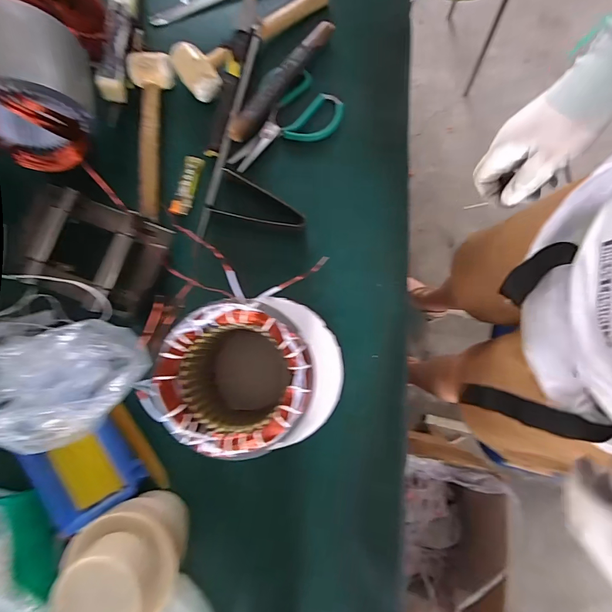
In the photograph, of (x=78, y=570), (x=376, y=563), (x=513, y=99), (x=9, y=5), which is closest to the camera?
(x=78, y=570)

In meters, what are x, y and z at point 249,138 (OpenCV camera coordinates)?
(-0.083, -0.247, 0.548)

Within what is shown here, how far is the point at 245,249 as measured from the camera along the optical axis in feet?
1.736

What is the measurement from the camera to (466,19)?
1580 mm

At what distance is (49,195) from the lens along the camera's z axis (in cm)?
50.6

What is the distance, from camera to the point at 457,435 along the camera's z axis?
1.249 metres

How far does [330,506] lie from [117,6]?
0.822 meters

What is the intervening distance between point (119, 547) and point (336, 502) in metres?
0.337

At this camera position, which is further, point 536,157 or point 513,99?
point 513,99

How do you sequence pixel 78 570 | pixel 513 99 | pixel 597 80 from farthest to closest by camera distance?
pixel 513 99 > pixel 78 570 > pixel 597 80

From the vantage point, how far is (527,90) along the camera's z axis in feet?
4.895

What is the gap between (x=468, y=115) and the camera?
1.496 m

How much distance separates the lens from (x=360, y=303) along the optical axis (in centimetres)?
53.3

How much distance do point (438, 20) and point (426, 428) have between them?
1.662 metres

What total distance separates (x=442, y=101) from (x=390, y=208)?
127.1 cm

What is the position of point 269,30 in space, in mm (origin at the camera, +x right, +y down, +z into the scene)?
(-57, -423, 571)

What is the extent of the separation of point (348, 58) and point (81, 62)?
1.241 feet

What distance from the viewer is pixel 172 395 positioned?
359 mm

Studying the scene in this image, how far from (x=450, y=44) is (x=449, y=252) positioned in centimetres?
99.9

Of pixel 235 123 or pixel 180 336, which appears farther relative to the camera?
pixel 235 123

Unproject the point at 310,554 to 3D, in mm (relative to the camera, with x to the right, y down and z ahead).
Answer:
(7, 366, 553)

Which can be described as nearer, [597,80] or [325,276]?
[597,80]

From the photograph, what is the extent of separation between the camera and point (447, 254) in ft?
4.303
